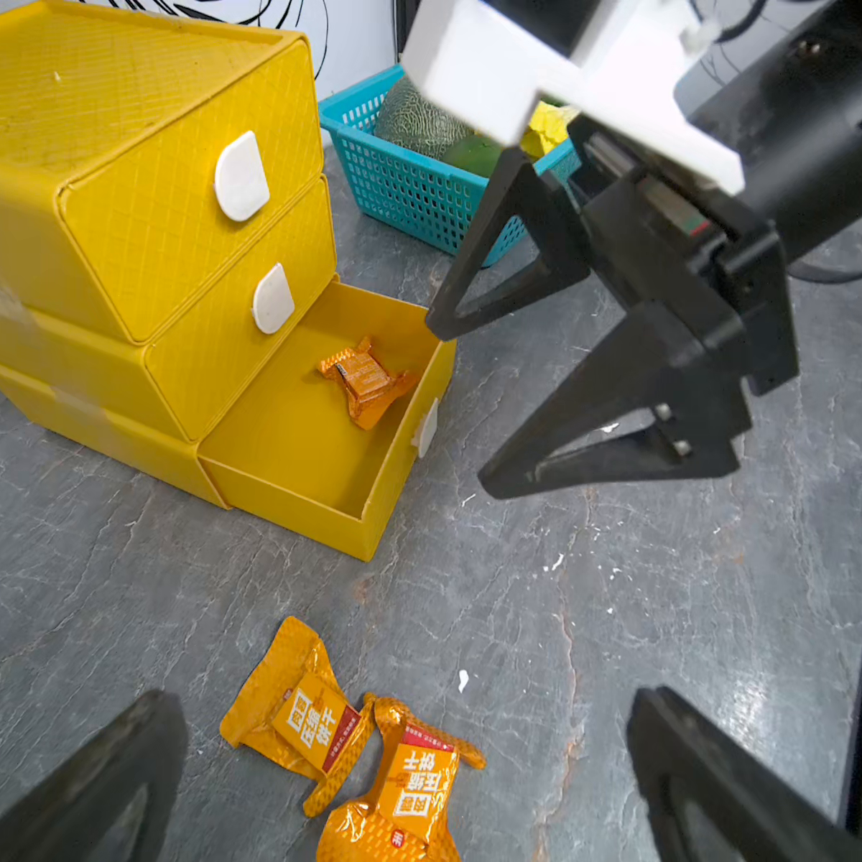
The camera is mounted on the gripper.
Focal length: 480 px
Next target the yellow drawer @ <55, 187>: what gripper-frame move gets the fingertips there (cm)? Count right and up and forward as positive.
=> [-13.0, 8.4, 13.7]
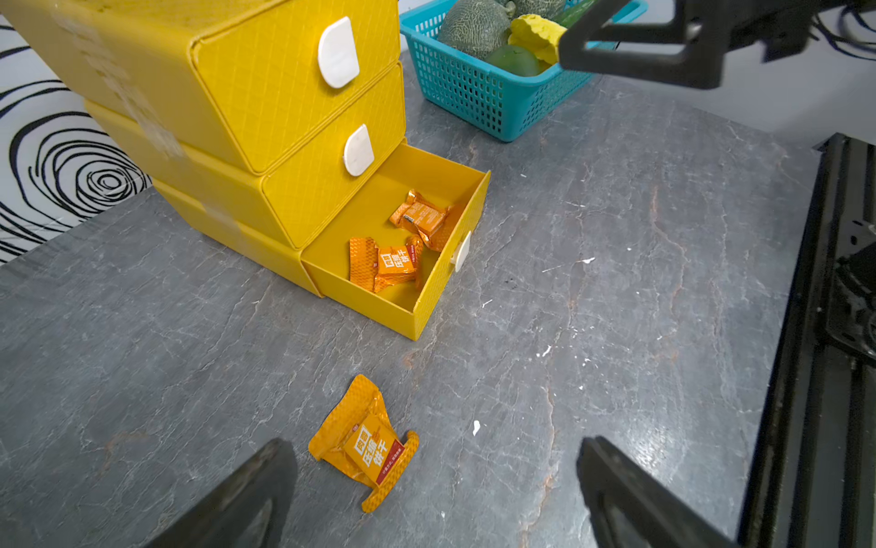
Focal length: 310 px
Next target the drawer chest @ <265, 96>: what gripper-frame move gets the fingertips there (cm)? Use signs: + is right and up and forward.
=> [-10.2, 9.6, 14.7]
